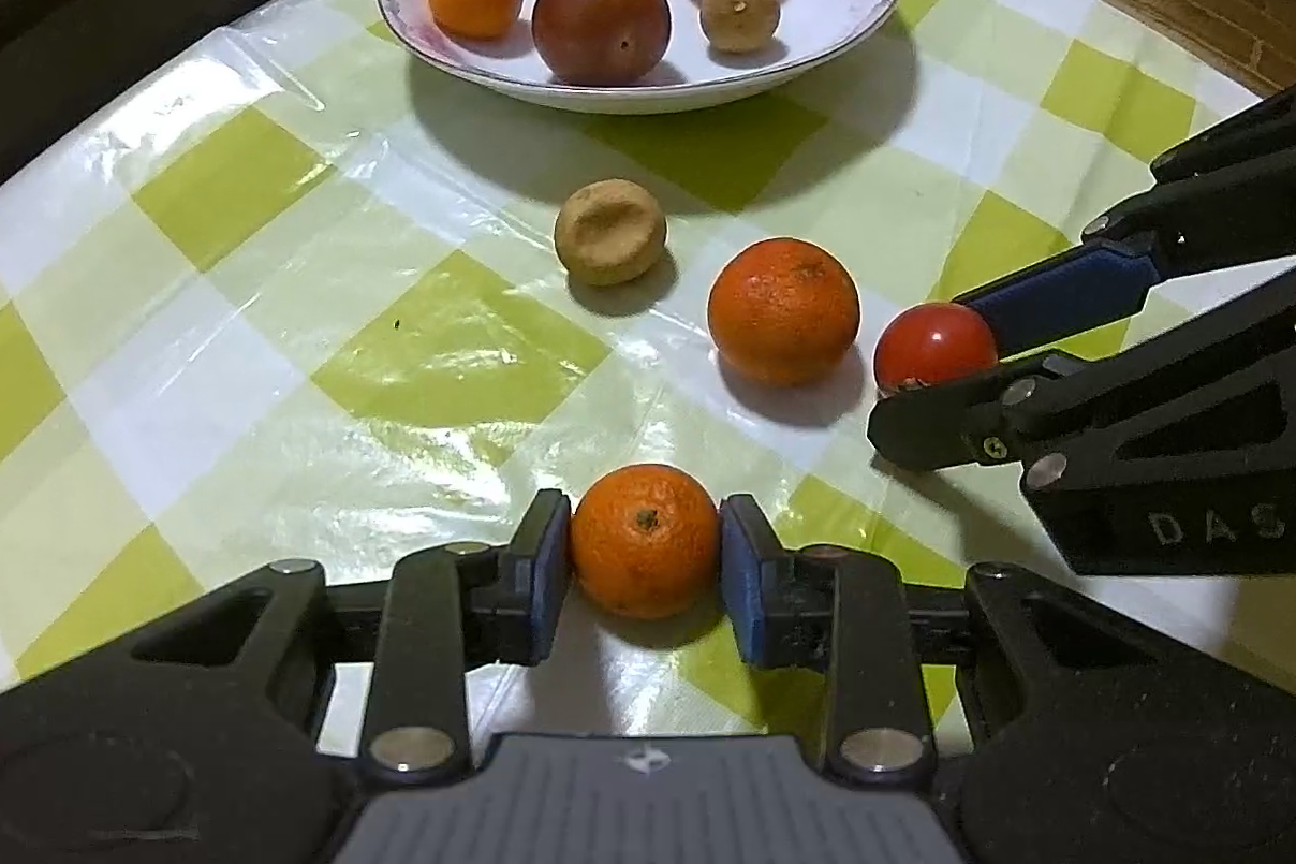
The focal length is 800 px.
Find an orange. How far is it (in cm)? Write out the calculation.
Location: (647, 531)
Edges: (644, 464), (644, 618)
Size in the image = 618 - 464 = 154 px
Actual size: about 2.9 cm
Depth = focal length * actual size / size in the image = 800 * 2.9 / 154 = 15.1 cm
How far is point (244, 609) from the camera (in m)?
0.081
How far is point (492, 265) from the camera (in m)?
0.213
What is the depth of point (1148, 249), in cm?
14.3
